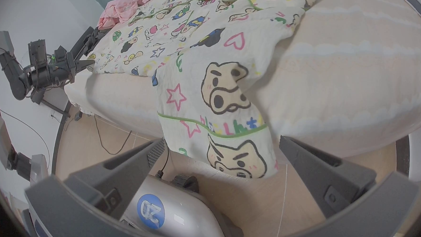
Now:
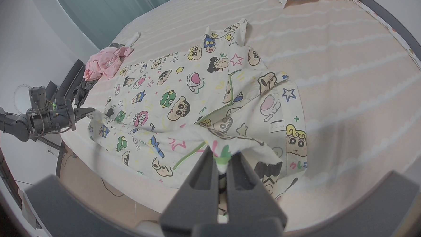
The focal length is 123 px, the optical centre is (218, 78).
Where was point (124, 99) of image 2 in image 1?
[140, 23]
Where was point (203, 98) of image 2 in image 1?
out of view
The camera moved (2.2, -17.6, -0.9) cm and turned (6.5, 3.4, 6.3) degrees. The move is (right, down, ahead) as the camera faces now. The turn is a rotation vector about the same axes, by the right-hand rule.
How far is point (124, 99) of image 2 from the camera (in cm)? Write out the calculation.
Same point in image 1: (140, 23)
Lens distortion: too large to triangulate
Estimated depth ≈ 33.5 cm
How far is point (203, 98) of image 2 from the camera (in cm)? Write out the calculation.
Same point in image 1: out of view, so can't triangulate
Estimated depth ≈ 24.8 cm
